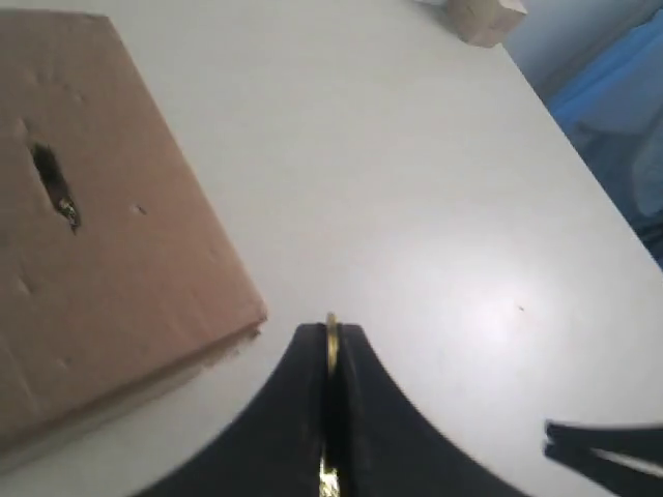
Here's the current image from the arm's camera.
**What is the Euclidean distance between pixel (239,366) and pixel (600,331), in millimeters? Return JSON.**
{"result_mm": 473}

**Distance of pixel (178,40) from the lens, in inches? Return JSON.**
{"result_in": 18.7}

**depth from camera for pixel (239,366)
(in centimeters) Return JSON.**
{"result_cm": 34.9}

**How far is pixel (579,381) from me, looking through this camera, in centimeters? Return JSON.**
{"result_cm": 54.7}

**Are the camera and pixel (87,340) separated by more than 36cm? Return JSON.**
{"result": false}

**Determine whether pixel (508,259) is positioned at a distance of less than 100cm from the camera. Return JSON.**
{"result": true}

